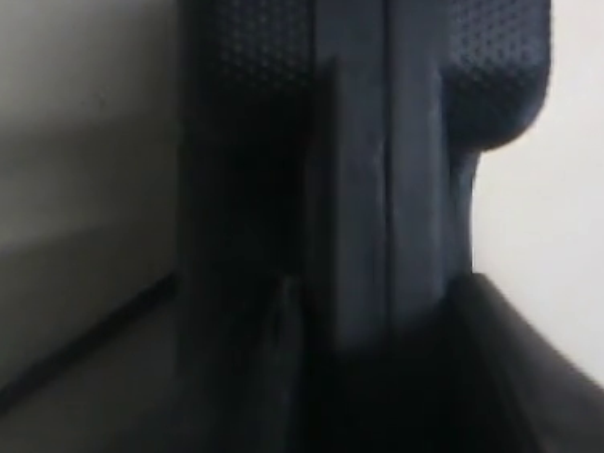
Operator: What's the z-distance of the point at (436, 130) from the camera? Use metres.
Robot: Around 0.110 m
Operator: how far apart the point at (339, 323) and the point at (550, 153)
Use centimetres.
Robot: Around 41.6 cm
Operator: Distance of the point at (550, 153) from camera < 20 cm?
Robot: No
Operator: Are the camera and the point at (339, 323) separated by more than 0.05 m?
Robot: Yes
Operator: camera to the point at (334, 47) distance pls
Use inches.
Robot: Around 4.3 in
